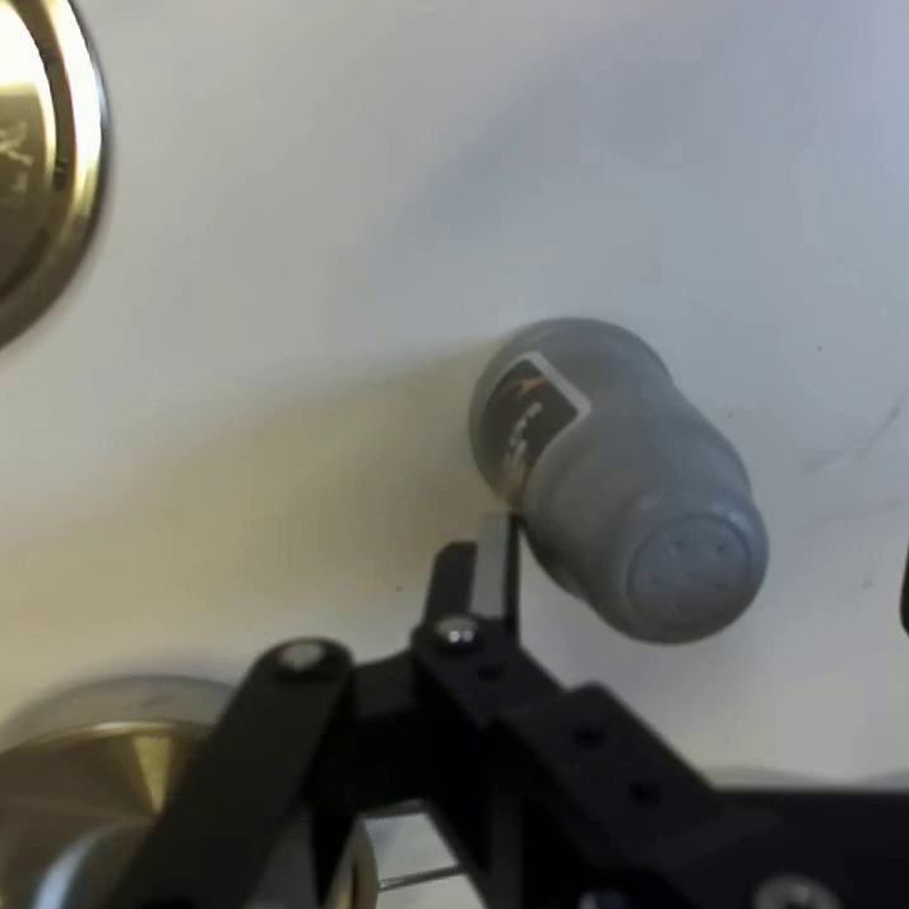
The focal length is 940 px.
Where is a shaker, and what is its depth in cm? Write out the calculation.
Pixel: (604, 445)
Edges: (534, 554), (700, 413)
Size in the image = √((700 − 534)² + (554 − 413)²) = 218 px
True size ≈ 3.4 cm
Distance = focal length × true size ÷ size in the image = 940 × 3.4 ÷ 218 = 14.7 cm
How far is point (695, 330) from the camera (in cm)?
20.1
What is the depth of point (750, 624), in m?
0.23
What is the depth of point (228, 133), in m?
0.17
